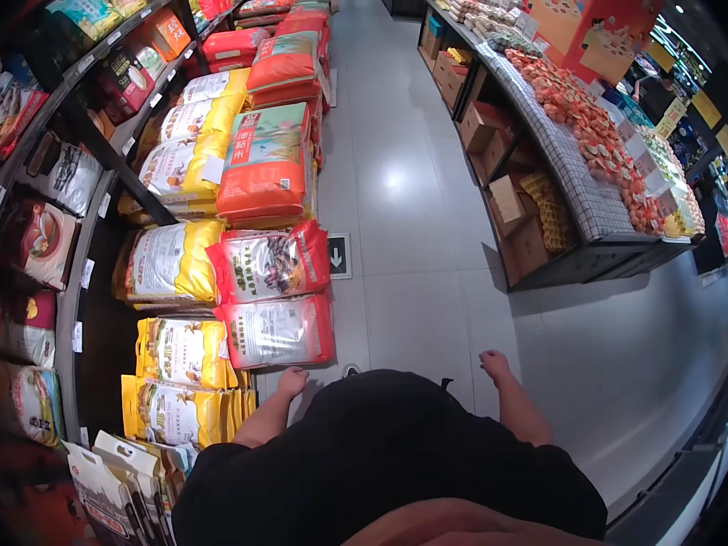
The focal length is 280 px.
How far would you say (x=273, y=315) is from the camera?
44.20 inches

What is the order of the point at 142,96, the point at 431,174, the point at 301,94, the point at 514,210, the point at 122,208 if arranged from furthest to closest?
the point at 431,174 → the point at 514,210 → the point at 301,94 → the point at 122,208 → the point at 142,96

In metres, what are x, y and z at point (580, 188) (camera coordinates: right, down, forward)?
(1.001, -0.389, 0.962)

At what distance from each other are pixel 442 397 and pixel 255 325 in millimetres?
886

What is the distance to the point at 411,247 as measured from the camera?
1.847m

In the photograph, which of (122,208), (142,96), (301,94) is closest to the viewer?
(142,96)

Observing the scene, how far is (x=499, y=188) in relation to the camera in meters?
1.584

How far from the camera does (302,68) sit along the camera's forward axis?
1130 mm

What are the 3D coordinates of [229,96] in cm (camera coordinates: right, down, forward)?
(-78.9, -104.3, 127.0)

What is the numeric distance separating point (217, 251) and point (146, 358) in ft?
2.087

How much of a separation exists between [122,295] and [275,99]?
133.9cm

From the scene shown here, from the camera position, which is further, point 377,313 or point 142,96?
point 377,313

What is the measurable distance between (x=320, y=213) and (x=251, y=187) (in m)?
0.856

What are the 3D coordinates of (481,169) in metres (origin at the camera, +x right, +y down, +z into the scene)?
(0.938, -0.831, 1.998)

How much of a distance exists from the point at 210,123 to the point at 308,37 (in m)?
0.789

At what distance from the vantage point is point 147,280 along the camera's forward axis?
104.2 cm

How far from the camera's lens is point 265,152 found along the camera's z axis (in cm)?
104.2

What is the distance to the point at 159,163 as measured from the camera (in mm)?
1056

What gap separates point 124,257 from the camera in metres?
1.077

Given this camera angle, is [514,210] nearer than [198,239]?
No

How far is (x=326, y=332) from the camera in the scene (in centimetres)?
119.9

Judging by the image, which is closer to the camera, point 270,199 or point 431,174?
point 270,199

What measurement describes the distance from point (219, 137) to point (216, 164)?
201 mm
